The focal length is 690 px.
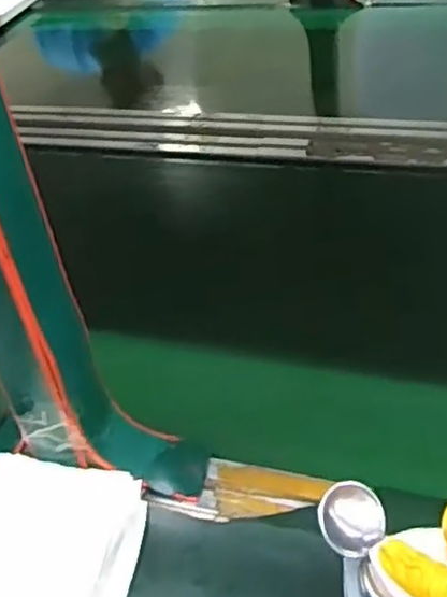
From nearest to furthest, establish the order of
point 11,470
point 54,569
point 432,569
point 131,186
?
point 432,569, point 54,569, point 11,470, point 131,186

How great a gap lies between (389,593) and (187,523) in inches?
6.91

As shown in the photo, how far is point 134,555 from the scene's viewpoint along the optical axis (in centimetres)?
47.1

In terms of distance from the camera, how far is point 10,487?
1.621 ft

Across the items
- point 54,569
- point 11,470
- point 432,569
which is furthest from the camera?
point 11,470

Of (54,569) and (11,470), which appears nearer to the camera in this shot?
(54,569)

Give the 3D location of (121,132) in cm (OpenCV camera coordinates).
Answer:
(-12.7, -21.1, 85.1)

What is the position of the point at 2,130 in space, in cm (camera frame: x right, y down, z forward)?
(-11.4, -8.8, 35.2)

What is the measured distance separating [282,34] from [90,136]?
0.577 meters

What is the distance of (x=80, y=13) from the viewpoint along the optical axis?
140.6 cm

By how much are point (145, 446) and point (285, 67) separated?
3.108 feet

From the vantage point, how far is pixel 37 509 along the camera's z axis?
0.481m

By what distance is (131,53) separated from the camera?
1.706m

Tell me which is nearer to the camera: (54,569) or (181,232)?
(54,569)

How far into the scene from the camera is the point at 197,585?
18.10 inches

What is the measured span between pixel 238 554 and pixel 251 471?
0.202 feet

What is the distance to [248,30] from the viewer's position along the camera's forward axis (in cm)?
126.4

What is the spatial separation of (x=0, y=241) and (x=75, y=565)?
0.209 metres

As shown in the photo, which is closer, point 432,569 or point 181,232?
point 432,569

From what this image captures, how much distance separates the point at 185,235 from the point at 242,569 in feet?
1.342

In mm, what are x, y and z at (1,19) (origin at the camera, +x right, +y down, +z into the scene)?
(-430, -542, 1283)

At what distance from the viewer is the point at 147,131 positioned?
86.2cm

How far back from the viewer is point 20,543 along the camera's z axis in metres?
0.466
